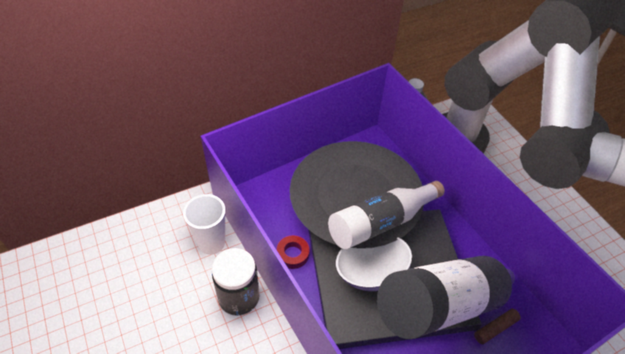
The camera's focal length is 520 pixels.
**Question:** Camera distance of the bowl at x=372, y=264? In millimeters, please.
**Answer:** about 892 mm

**Question:** The spot at pixel x=281, y=94 is how far from the camera? In millimeters, please.
**Answer:** about 1460 mm

**Question:** Is it the cylinder at x=497, y=326 or the bottle at x=442, y=294 that's closer to the camera?
**Answer:** the bottle

**Question:** Depth ordering question: the spot at pixel x=304, y=37 in front of the spot at pixel x=48, y=51 relative to the camera? Answer yes or no.
**Answer:** no

**Question:** Estimate how far from the lens the spot at pixel x=475, y=169 is. In millimeters, please.
**Answer:** about 908 mm

**Question:** The spot at pixel x=398, y=147 is how far from the camera? In millimeters, please.
**Answer:** about 1105 mm

**Question:** Compute the depth of the spot at pixel x=388, y=101 in camera coordinates. In millimeters, please.
**Answer:** about 1069 mm

